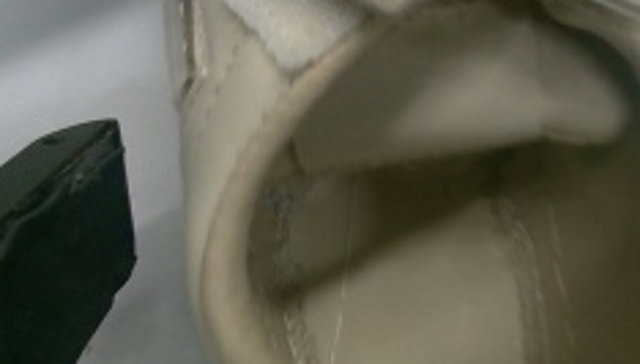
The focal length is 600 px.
Operator: Which of the spot at pixel (160, 275) and the spot at pixel (214, 113) is at the greater distance from the camera?
Robot: The spot at pixel (160, 275)
Operator: Which of the spot at pixel (417, 351) and the spot at pixel (247, 64) is at the greater distance from the camera?
Robot: The spot at pixel (417, 351)
Operator: Which of the spot at pixel (146, 31) and the spot at pixel (414, 296) is at the greater distance from the camera?
Robot: The spot at pixel (146, 31)
